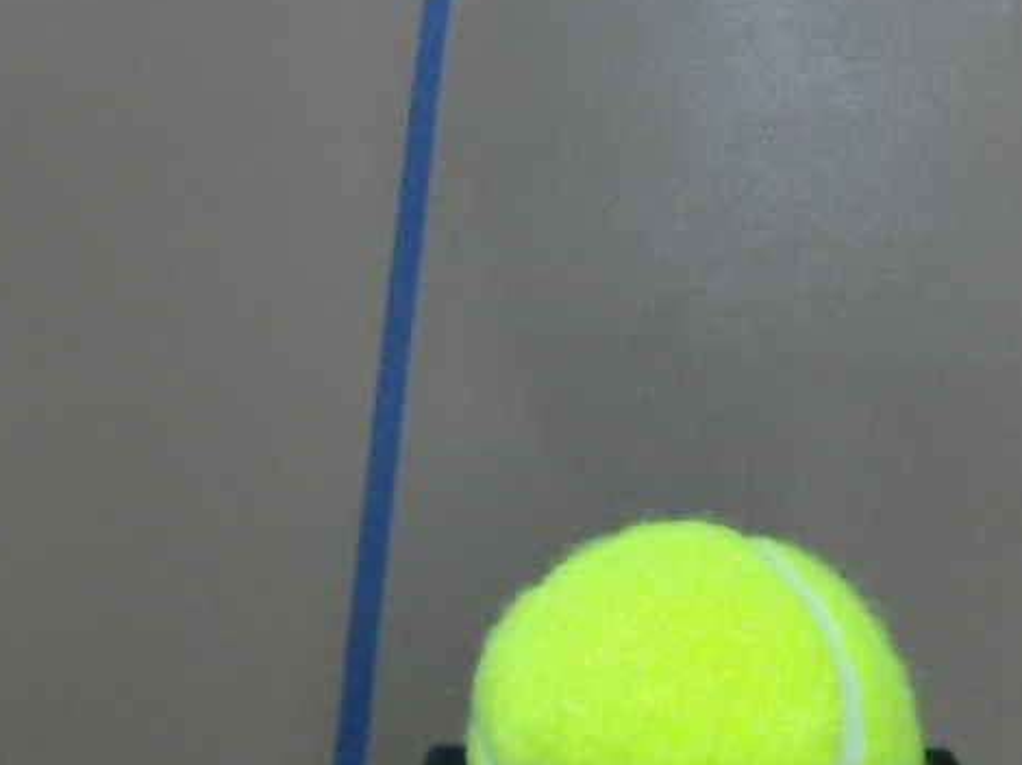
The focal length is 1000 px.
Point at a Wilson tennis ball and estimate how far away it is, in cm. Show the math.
Pixel: (692, 644)
Edge pixels: (485, 644), (890, 644)
Size in the image = 890 - 485 = 405 px
Real size ≈ 5.7 cm
Distance = focal length × real size / size in the image = 1000 × 5.7 / 405 = 14.1 cm
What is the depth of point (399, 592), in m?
0.315
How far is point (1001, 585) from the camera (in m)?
0.300
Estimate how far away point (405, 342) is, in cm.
33.7
